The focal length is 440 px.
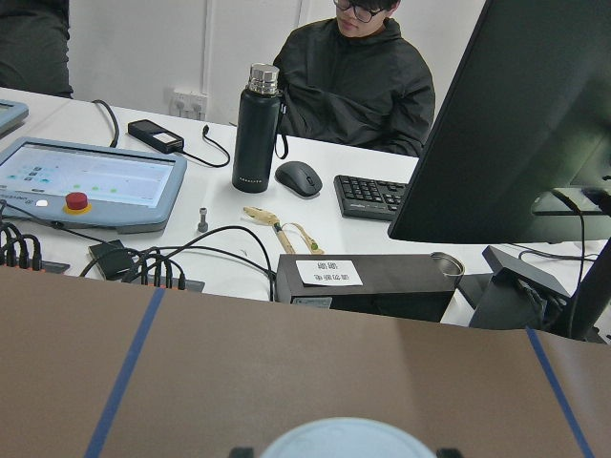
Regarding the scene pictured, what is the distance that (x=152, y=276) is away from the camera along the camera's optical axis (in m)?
0.575

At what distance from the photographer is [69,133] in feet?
2.932

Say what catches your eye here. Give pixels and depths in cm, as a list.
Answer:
- black bottle [255, 129]: 76.0 cm
- seated person [359, 68]: 133.3 cm

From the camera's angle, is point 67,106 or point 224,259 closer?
point 224,259

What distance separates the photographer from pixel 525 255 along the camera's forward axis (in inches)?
32.12

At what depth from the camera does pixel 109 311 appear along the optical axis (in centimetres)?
40.9

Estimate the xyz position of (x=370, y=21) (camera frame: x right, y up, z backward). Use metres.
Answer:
(0.189, 0.607, -1.299)

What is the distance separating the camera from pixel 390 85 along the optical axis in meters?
1.305

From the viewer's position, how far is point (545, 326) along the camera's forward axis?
24.57 inches

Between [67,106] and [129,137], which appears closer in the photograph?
[129,137]

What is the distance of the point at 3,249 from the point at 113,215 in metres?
0.179

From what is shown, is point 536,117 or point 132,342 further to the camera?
point 536,117

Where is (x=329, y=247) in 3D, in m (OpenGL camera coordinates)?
(0.039, -0.034, -0.734)

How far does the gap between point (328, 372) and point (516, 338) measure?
0.222 meters

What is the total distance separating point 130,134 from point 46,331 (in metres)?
0.636

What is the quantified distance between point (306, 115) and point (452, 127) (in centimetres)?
90.8

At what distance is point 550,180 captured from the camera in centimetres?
52.8

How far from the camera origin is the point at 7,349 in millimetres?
357
